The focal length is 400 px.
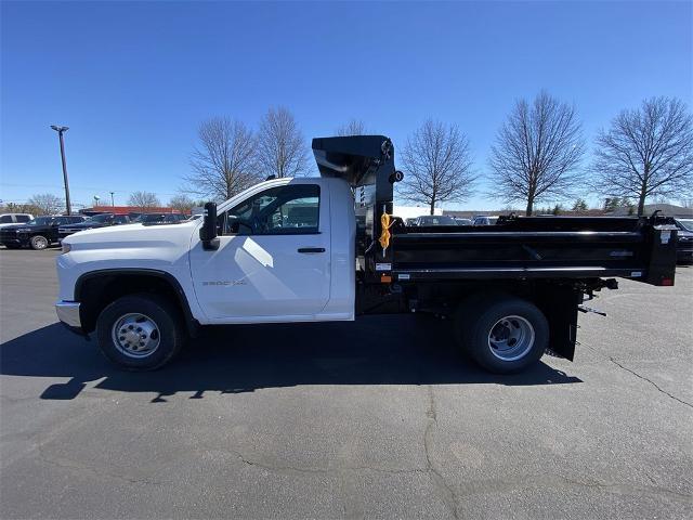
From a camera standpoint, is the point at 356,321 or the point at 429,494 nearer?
the point at 429,494

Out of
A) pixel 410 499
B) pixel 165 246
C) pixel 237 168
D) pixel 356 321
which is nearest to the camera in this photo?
pixel 410 499

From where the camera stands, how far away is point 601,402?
12.4 feet

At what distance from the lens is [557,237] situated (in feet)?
13.9

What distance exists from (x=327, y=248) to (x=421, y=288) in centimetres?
124

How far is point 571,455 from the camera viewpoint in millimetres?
2961

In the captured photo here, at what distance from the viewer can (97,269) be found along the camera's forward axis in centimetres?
420

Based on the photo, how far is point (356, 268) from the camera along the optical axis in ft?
14.9

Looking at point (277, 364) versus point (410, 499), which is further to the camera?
point (277, 364)

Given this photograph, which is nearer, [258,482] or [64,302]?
[258,482]

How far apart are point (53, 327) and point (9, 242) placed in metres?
20.6

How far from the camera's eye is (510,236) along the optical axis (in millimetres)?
4227

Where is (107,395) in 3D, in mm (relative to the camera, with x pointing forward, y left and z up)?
(3926, 2359, -1342)

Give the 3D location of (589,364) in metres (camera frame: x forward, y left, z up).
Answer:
(4.70, -2.87, -1.24)

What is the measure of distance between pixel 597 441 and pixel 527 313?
1.49 m

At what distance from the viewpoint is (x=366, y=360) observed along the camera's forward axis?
4.82m

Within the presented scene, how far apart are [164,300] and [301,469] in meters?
2.58

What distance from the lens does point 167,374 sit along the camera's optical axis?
4.43 metres

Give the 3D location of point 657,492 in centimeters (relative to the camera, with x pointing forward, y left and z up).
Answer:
(258, -202, -151)

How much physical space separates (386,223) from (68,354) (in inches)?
170

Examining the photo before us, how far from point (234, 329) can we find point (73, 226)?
802 inches

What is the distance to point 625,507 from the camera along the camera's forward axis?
2.46 meters

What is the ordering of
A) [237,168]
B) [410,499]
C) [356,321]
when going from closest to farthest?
1. [410,499]
2. [356,321]
3. [237,168]
